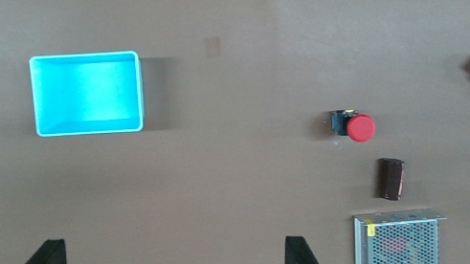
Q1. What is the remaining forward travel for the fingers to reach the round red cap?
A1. about 13.3 in

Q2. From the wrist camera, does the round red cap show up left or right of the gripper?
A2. right

